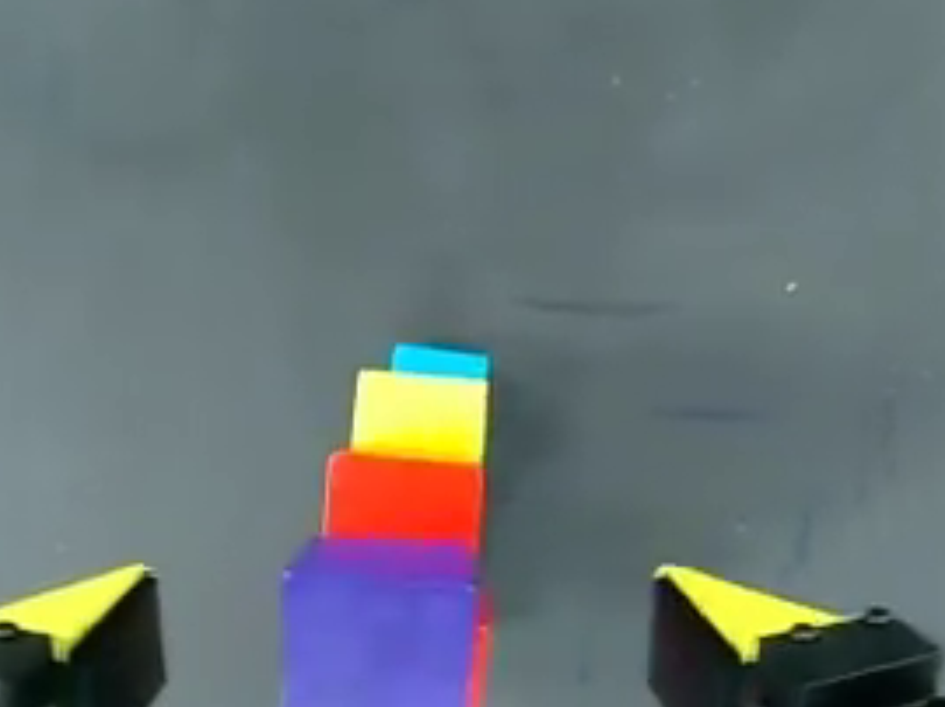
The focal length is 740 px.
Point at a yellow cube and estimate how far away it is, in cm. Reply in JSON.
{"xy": [414, 414], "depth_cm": 17.2}
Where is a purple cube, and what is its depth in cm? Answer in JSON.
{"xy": [383, 614], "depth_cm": 13.1}
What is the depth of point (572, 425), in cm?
25.6
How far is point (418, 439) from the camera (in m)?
0.171
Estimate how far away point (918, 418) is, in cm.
25.1
